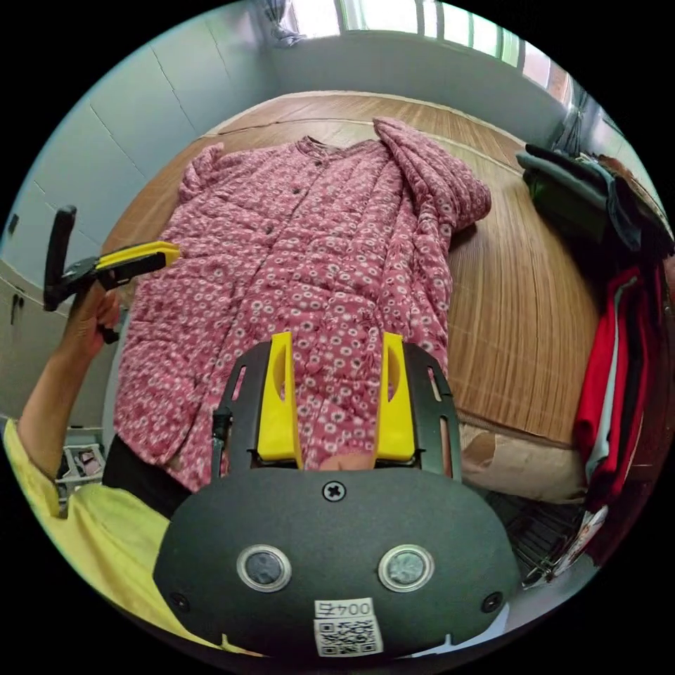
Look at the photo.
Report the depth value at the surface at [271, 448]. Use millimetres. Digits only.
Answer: 60
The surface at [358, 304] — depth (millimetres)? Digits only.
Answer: 213
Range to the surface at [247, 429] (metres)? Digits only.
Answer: 0.065
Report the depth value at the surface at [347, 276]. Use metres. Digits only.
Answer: 0.220
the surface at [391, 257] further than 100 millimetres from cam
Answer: Yes.
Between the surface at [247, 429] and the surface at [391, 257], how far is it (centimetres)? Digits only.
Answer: 23.3
